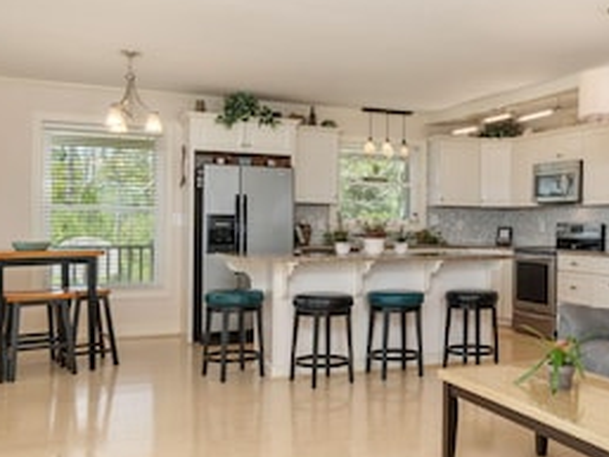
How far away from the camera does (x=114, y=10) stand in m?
4.95

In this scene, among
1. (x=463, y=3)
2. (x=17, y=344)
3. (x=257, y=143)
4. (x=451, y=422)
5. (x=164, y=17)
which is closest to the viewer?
(x=451, y=422)

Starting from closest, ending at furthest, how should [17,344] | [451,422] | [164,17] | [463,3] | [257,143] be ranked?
[451,422] → [463,3] → [164,17] → [17,344] → [257,143]

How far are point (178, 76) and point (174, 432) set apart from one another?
12.0 feet

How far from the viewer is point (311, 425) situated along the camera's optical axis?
4423mm

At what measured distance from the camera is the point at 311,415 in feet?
15.2

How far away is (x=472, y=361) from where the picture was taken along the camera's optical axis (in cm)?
603

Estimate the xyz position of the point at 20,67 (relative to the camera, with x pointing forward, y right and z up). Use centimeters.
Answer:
(702, -234, 138)

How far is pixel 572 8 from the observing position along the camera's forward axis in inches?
166

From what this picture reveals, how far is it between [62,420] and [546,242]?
18.2ft

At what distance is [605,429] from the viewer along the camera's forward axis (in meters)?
2.47

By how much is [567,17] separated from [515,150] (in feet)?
13.1

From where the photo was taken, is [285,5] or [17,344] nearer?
[285,5]

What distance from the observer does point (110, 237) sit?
7.87 meters

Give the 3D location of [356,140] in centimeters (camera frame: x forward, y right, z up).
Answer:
(846, 63, 99)

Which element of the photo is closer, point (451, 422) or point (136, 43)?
point (451, 422)

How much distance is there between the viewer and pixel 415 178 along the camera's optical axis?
8600 millimetres

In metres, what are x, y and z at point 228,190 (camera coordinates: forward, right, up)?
(7.38, -0.66, 0.36)

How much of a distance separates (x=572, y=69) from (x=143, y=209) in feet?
14.5

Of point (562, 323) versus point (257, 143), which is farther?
point (257, 143)

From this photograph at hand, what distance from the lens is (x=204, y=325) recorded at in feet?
22.1

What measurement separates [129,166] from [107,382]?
274cm

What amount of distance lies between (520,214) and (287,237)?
2.99m
